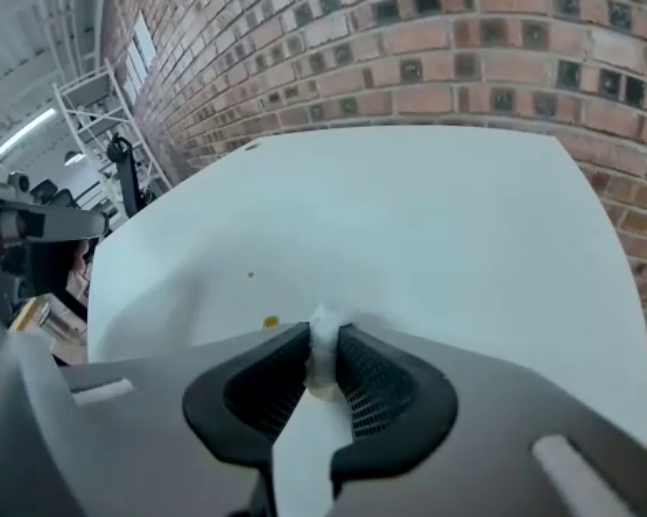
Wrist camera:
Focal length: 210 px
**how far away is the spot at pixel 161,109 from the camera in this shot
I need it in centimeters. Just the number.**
90.8

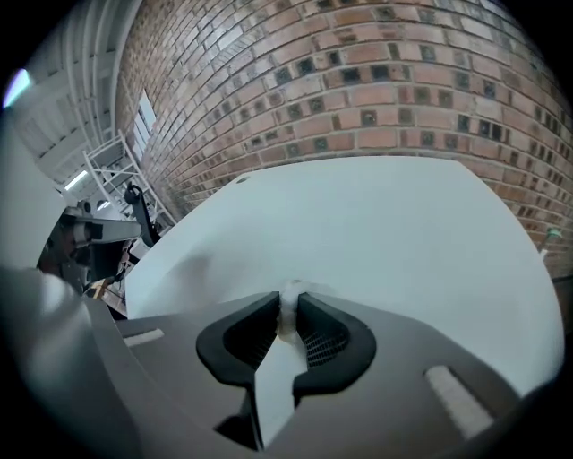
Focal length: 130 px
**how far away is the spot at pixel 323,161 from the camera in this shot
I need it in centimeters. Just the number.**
39.0

